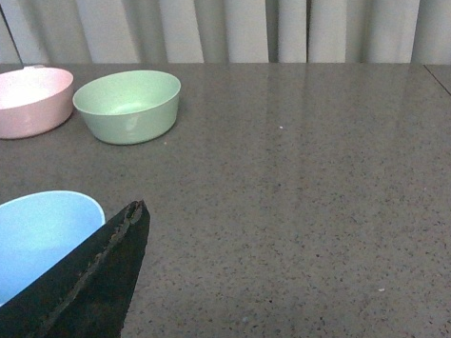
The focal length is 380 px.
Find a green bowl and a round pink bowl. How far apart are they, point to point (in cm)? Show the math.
Green bowl: pixel (125, 116), depth ≈ 38.1 cm
Round pink bowl: pixel (24, 92), depth ≈ 48.5 cm
Offset in the image plane ≈ 17.1 cm
Depth offset = 48.5 − 38.1 = 10.4 cm
Straight-line distance = √(offset in the image plane² + depth offset²) = √(17.1² + 10.4²) = 20.0 cm
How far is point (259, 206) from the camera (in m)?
0.33
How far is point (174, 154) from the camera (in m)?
0.40
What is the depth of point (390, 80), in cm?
56.0
